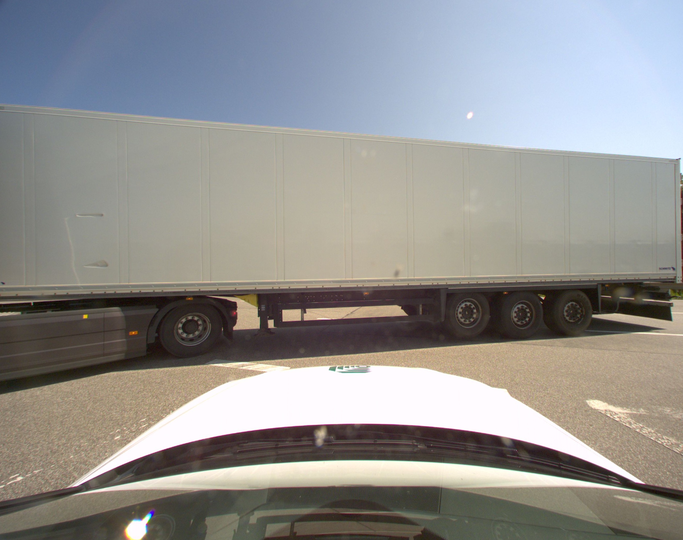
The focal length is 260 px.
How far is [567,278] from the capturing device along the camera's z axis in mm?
5636

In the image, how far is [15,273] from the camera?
3.95 m

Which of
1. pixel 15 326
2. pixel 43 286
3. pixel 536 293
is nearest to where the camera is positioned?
pixel 15 326

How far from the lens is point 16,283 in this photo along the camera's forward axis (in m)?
3.97

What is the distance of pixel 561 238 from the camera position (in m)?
5.57

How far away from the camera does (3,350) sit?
11.3 ft

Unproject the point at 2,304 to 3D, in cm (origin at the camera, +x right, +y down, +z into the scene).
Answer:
(-459, 47, 341)

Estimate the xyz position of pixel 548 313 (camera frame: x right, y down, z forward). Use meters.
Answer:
(4.58, 1.01, 5.79)

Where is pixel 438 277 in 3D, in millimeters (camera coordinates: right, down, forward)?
(1828, 181, 5061)

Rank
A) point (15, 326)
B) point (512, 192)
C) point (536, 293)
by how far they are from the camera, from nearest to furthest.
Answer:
point (15, 326), point (512, 192), point (536, 293)

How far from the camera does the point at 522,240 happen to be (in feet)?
17.8

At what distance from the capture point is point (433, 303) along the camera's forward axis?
554 cm

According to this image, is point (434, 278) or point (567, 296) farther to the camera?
point (567, 296)

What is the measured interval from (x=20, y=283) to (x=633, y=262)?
1187cm

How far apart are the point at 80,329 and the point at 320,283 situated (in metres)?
3.68

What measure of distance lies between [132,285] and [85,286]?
2.18 feet

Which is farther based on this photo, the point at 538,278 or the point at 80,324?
the point at 538,278

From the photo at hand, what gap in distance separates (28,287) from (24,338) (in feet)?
3.23

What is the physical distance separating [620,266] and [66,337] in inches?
419

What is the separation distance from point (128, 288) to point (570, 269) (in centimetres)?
868

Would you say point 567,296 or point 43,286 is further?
point 567,296

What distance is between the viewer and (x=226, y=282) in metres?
4.43
